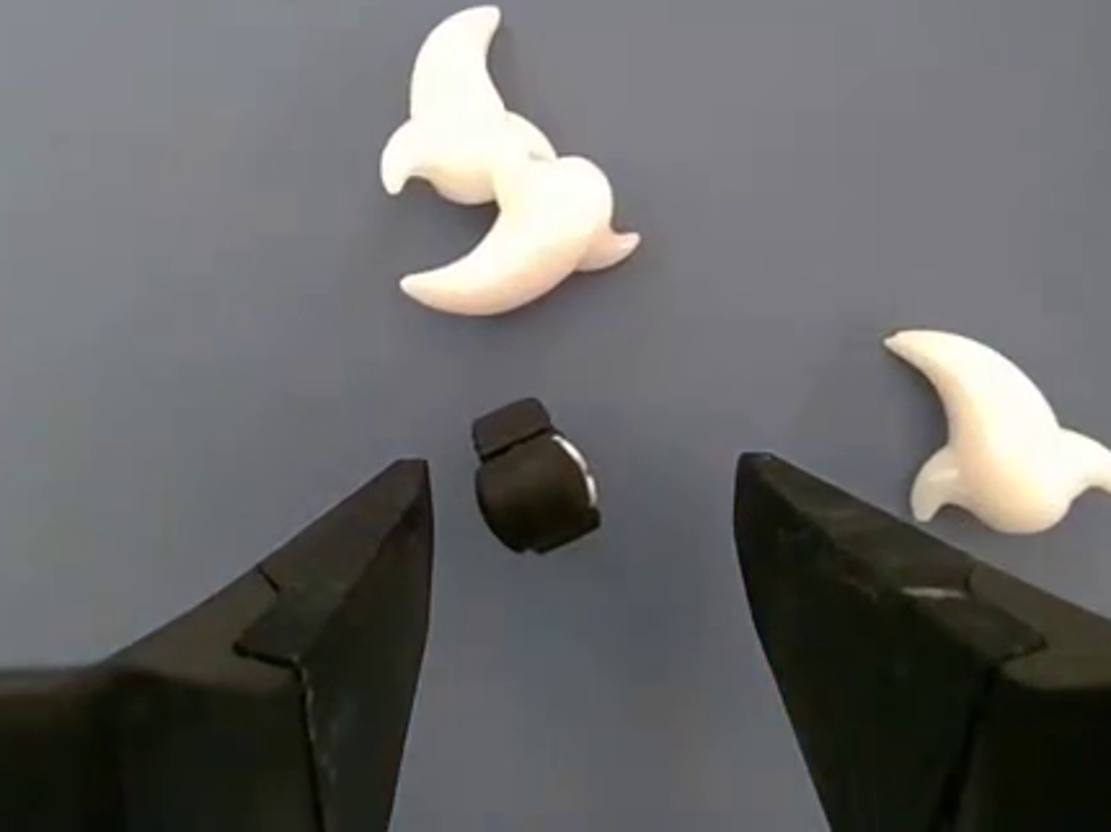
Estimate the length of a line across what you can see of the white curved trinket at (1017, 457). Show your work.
Physical span ≈ 2.5 cm
Edges: (1000, 354), (1030, 533)
Apparent span = sqrt((1030 - 1000)^2 + (533 - 354)^2) = 181 px
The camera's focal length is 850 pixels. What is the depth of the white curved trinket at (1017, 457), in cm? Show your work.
Depth = focal length * physical span / apparent span = 850 * 2.5 / 181 = 11.7 cm
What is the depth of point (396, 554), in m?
0.083
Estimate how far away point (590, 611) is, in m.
0.124
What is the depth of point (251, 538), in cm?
12.5
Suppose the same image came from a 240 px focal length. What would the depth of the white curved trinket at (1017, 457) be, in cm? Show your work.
Depth = focal length * physical span / apparent span = 240 * 2.5 / 181 = 3.3 cm
